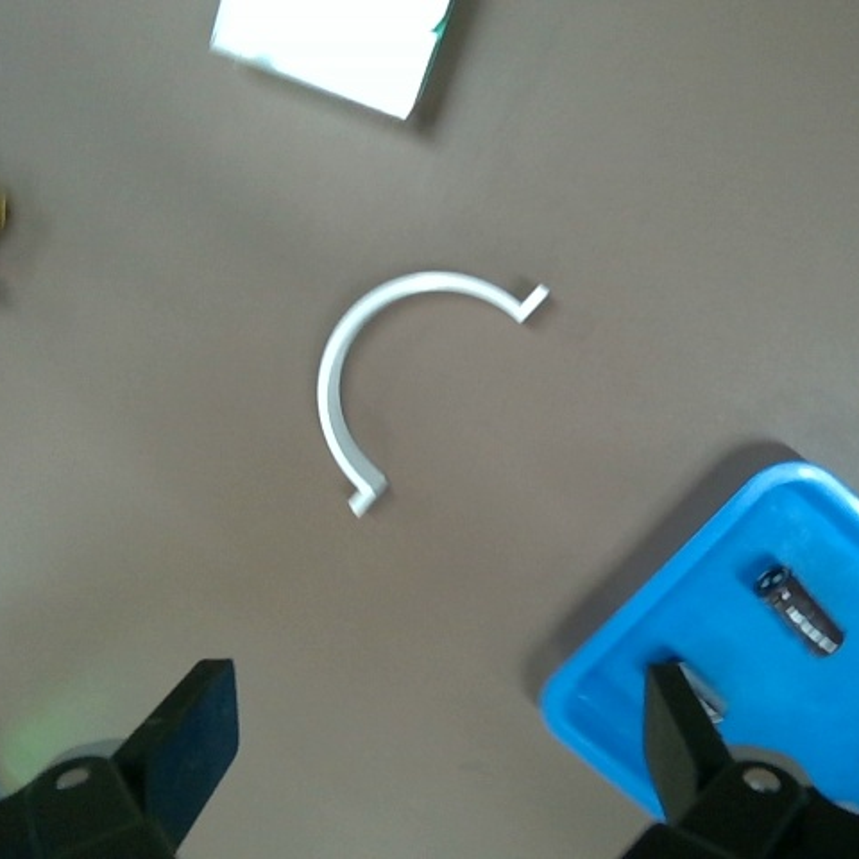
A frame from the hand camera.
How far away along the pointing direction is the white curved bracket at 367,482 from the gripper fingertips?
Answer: Approximately 31.9 cm.
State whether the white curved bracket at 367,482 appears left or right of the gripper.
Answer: Should be left.
